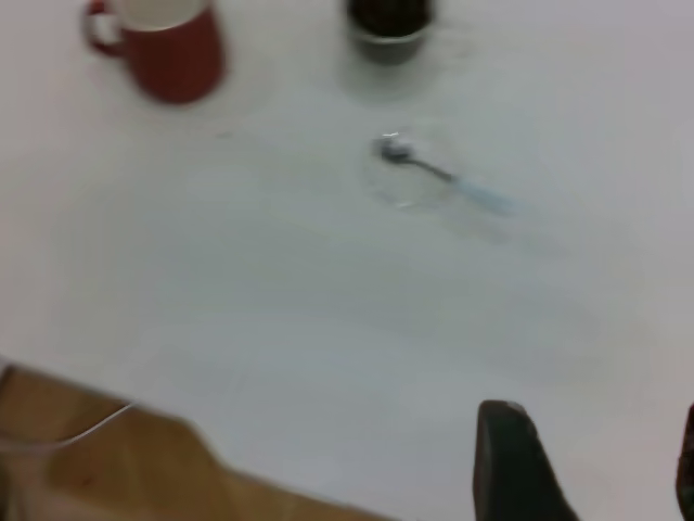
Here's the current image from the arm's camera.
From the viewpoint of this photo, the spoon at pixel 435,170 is 0.567 m away.
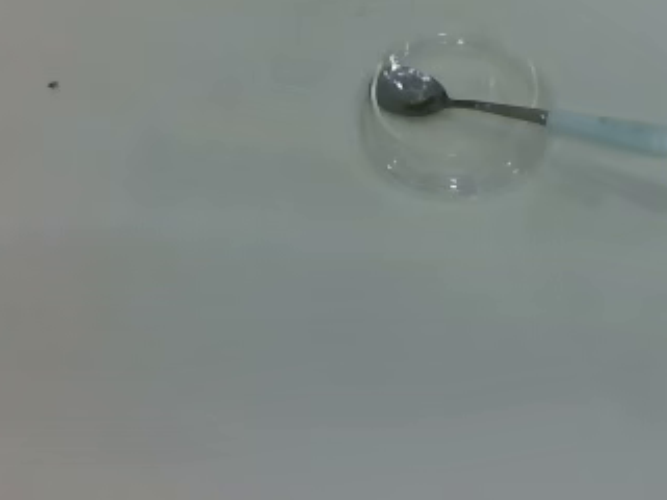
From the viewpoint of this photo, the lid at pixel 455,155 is 0.553 m away.
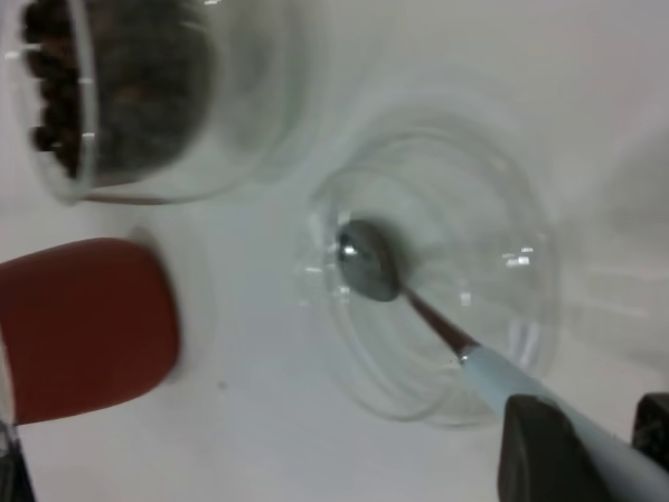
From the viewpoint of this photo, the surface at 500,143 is 0.178 m away.
